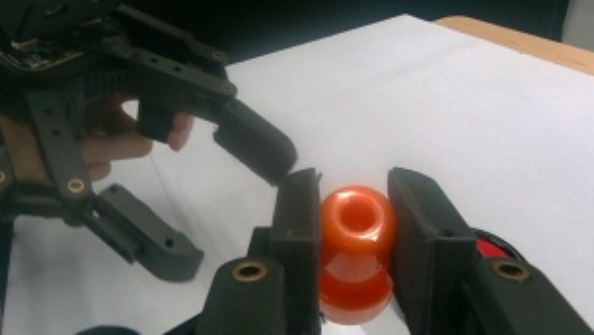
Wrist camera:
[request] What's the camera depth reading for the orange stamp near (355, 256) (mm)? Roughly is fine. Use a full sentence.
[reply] The orange stamp near (355, 256) is at a depth of 86 millimetres.
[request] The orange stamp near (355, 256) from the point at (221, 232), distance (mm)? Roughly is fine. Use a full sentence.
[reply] The orange stamp near (355, 256) and the point at (221, 232) are 203 millimetres apart.
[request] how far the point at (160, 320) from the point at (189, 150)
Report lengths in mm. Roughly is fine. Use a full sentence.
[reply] The real-world distance between the point at (160, 320) and the point at (189, 150) is approximately 172 millimetres.
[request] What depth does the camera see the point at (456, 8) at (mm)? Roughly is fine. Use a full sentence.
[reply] The z-distance from the camera to the point at (456, 8) is 1086 millimetres.
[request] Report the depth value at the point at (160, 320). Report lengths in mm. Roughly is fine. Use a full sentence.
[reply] From the look of it, the point at (160, 320) is 228 millimetres from the camera.
